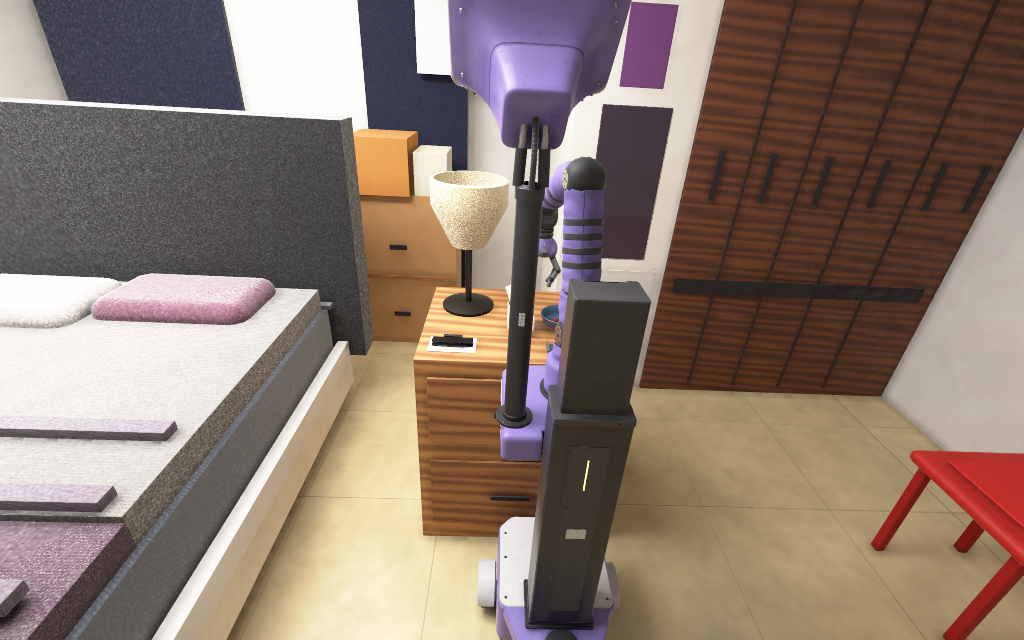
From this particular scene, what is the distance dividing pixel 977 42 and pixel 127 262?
371.6 centimetres

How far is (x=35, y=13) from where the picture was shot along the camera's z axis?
264.1cm

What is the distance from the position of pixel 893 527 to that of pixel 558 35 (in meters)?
2.09

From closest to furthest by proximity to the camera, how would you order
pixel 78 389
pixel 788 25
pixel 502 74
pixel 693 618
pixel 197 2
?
pixel 502 74
pixel 78 389
pixel 693 618
pixel 788 25
pixel 197 2

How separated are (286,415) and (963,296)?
3.17 metres

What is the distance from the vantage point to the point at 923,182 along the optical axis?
215.5cm

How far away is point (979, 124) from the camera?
6.692ft

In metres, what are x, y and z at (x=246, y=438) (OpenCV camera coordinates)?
(-0.841, 0.375, 1.464)

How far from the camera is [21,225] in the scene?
6.453ft

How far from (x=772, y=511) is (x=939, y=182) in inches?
67.12

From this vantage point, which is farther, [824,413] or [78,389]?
[824,413]

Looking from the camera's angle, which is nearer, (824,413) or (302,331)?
(302,331)

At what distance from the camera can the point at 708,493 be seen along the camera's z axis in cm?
202.1

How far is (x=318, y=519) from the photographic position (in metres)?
1.80

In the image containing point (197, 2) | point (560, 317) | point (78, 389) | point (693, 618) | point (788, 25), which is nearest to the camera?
point (560, 317)

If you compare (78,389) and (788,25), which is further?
(788,25)

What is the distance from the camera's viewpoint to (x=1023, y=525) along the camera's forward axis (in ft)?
4.42

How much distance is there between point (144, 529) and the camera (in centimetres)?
107.0

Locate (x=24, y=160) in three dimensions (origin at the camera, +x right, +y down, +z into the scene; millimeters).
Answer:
(-1946, -637, 1845)

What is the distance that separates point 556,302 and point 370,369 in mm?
1408

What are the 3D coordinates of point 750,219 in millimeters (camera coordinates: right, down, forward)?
(1149, -484, 2226)

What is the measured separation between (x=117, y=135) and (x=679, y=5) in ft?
7.45

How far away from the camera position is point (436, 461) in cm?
157.0
